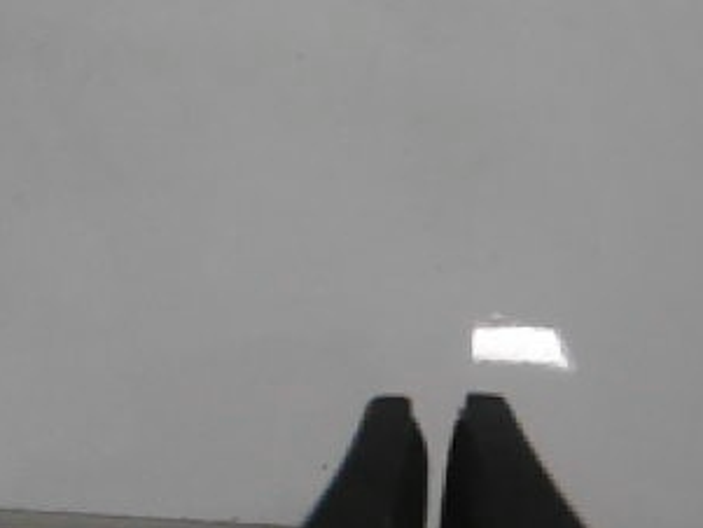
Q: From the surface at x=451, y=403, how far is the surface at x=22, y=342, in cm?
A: 6.0
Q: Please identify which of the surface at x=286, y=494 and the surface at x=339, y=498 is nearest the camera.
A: surface at x=339, y=498
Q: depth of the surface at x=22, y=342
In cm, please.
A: 16.6
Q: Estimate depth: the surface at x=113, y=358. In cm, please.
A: 16.4
